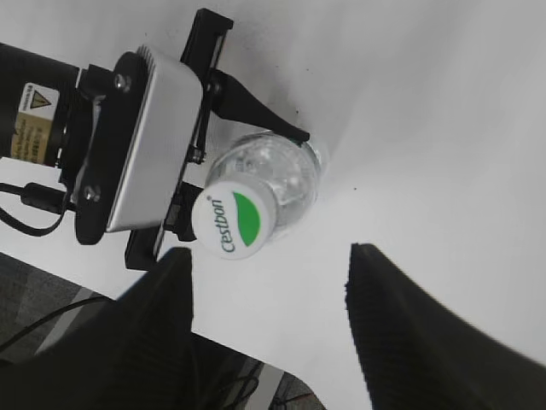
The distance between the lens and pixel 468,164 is 0.31m.
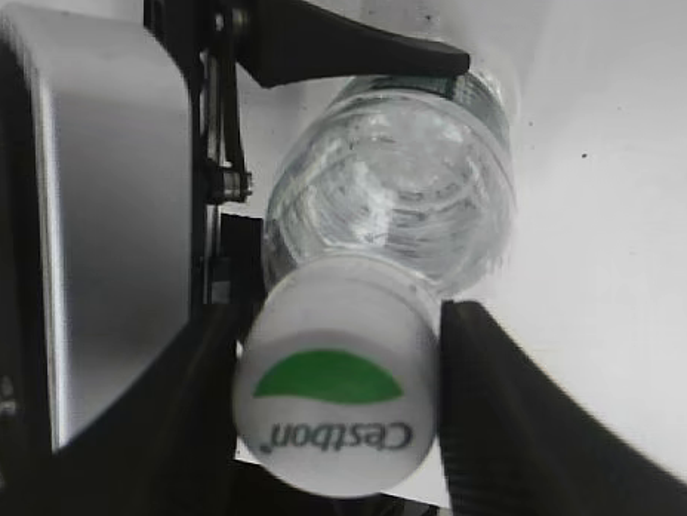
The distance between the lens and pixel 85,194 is 0.10m.
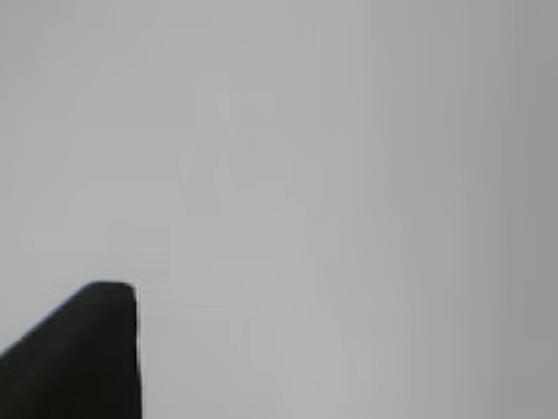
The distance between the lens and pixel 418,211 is 0.38m.
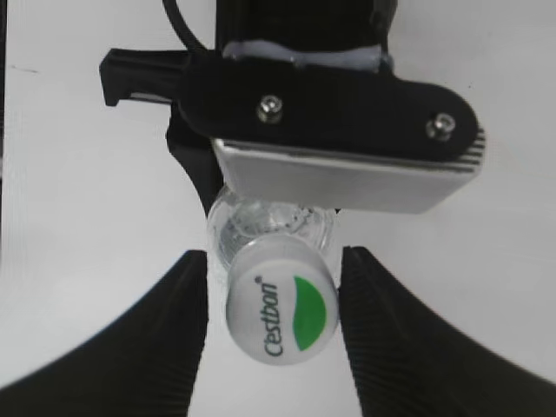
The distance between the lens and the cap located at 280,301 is 0.11m.
